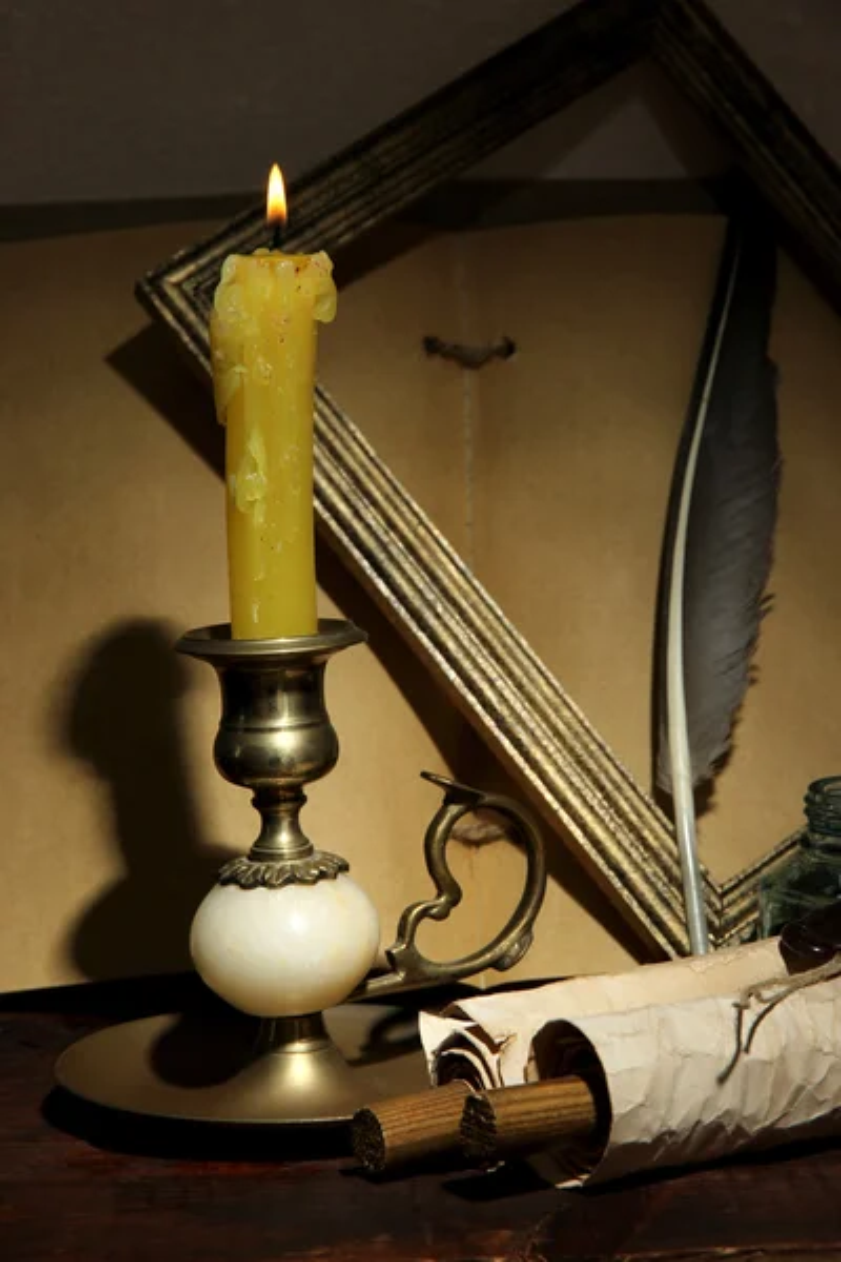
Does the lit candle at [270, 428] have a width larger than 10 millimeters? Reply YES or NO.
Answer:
YES.
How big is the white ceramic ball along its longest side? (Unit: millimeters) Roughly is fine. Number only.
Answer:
46
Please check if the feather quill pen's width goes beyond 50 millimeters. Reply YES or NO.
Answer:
NO.
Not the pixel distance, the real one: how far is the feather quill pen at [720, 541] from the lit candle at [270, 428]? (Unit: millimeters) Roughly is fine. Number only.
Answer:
189
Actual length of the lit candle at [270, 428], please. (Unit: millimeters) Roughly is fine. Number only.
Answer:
115
